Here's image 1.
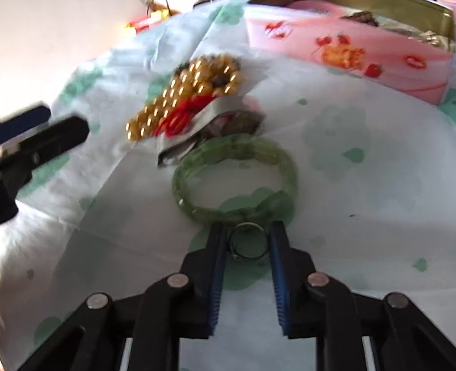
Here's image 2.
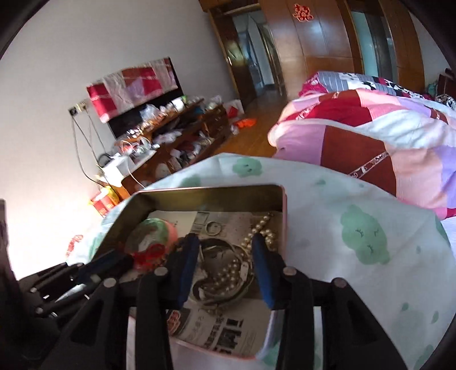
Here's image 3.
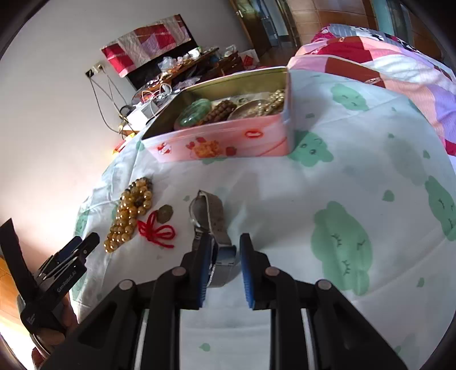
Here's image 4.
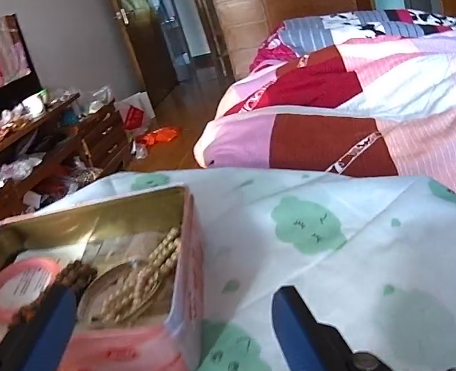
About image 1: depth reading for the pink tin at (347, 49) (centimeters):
17.8
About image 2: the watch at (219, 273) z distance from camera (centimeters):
14.4
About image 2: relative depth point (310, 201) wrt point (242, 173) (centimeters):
-7.4
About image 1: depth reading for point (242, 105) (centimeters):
15.6
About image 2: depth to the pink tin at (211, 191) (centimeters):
19.4
